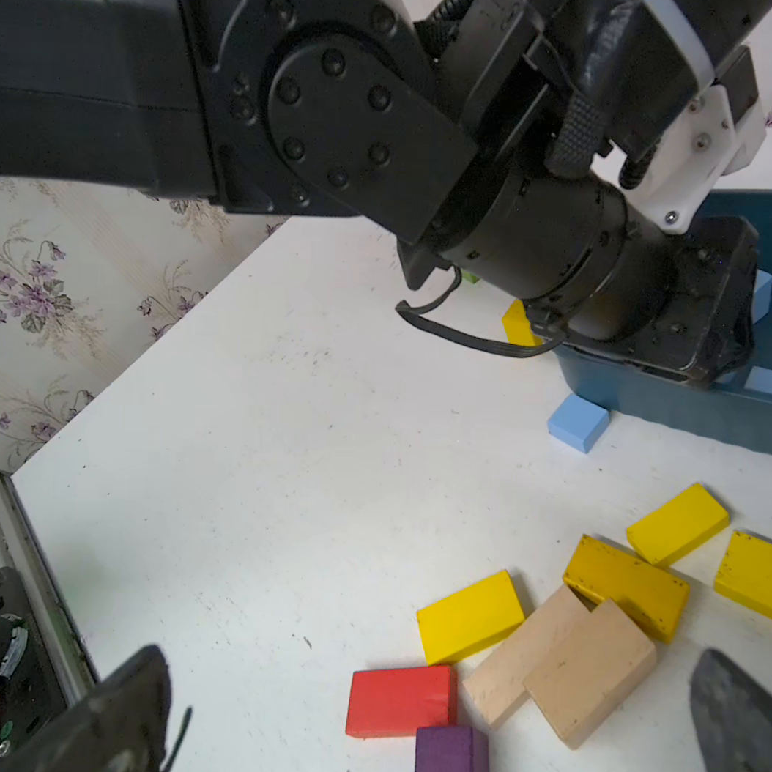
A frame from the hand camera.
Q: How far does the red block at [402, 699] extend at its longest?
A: About 62 millimeters.
